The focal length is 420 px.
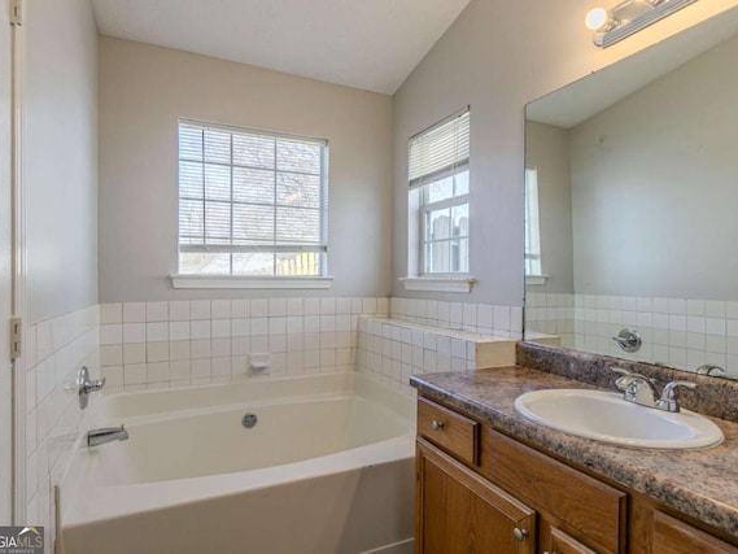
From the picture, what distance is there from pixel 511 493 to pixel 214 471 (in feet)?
6.15

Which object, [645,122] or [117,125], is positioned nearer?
[645,122]

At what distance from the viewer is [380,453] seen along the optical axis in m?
1.87

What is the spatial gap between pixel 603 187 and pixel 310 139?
1.90 m

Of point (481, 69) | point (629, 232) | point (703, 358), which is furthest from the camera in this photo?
point (481, 69)

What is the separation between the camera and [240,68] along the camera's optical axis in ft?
8.75

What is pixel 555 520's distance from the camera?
1.01 meters

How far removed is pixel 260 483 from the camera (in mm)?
1615

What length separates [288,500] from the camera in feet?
5.38

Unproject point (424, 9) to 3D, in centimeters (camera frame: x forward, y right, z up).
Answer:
(235, 31, 148)

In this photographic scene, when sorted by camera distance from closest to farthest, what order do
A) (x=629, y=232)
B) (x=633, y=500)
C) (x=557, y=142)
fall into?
(x=633, y=500), (x=629, y=232), (x=557, y=142)

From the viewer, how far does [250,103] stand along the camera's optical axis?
2708 mm

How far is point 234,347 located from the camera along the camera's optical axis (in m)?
2.67

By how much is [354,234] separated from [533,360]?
157cm

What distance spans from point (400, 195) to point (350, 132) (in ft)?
1.82

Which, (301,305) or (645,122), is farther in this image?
(301,305)

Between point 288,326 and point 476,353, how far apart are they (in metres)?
1.37

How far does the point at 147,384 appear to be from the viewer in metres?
2.48

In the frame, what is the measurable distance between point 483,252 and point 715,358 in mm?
1133

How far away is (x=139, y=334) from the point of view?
2460 mm

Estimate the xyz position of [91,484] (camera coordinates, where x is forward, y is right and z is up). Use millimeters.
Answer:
(1658, -1071, -800)

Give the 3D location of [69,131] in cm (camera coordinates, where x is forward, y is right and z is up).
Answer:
(166, -116, 56)

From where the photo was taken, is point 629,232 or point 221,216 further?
point 221,216
